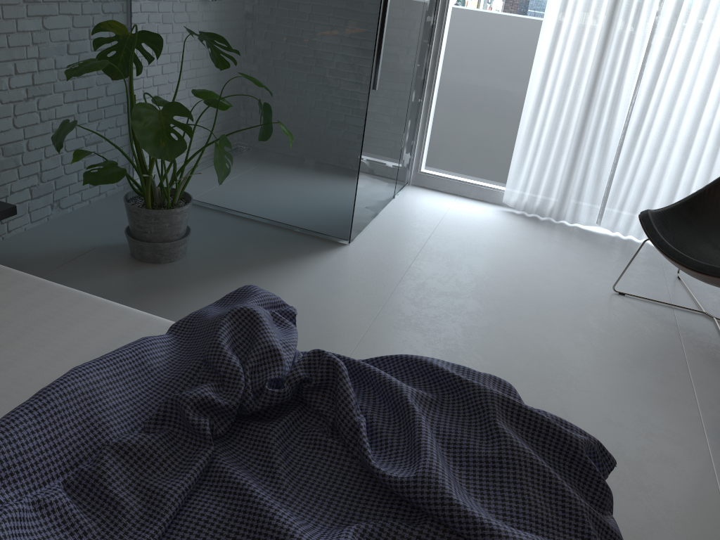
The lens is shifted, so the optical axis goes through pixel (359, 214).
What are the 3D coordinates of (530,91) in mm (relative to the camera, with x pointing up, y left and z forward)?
(763, -1059, 3859)

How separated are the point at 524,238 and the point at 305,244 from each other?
1.35 meters

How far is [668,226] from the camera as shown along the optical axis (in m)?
3.09

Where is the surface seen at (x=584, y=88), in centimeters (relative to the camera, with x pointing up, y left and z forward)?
(77, -137, 378)

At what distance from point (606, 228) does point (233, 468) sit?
341 cm

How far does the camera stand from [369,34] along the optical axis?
2934 mm

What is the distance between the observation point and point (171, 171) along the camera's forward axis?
3571 mm

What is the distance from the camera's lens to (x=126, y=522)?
100 cm

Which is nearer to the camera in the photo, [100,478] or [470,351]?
[100,478]

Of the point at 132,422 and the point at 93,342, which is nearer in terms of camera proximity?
the point at 132,422

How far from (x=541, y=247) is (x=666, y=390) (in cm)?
130

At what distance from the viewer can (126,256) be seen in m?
2.90

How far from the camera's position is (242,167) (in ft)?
11.2

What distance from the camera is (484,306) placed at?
2880 mm

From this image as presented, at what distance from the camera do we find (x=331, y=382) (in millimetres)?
1259

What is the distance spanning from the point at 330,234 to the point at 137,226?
1008mm

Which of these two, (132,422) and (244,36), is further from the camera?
(244,36)

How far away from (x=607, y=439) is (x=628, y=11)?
8.12 ft

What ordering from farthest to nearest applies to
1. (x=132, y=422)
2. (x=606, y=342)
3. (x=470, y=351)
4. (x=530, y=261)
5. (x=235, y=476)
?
1. (x=530, y=261)
2. (x=606, y=342)
3. (x=470, y=351)
4. (x=132, y=422)
5. (x=235, y=476)

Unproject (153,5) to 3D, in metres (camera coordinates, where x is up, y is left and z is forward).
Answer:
(1.10, 1.09, 3.27)

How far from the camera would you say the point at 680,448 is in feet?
6.99

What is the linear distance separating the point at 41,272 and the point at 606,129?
10.3ft

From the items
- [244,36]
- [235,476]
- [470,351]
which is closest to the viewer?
[235,476]
